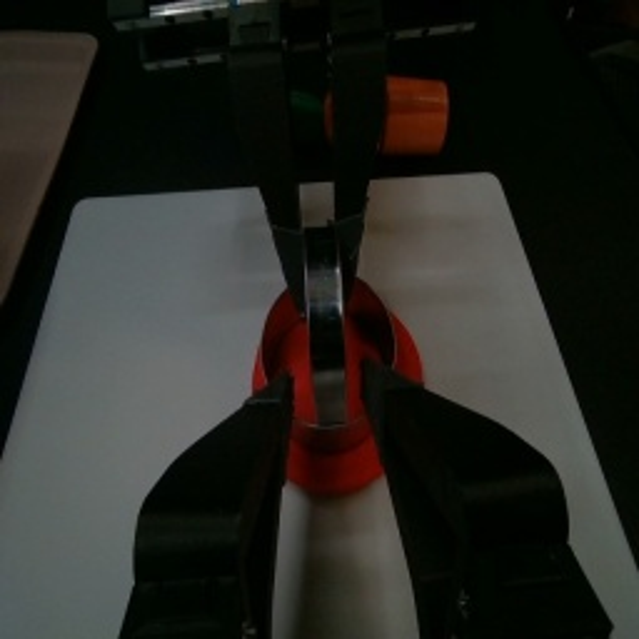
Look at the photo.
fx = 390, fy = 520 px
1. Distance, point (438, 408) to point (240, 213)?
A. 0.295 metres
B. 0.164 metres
B
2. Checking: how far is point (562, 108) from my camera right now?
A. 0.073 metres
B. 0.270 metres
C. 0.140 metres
B
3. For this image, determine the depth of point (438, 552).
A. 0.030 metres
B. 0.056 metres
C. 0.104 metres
C
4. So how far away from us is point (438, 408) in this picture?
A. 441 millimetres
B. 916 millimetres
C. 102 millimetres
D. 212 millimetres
C
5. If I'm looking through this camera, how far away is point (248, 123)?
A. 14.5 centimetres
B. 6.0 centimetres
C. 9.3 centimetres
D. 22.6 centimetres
A
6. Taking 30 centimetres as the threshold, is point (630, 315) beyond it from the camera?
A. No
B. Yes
A
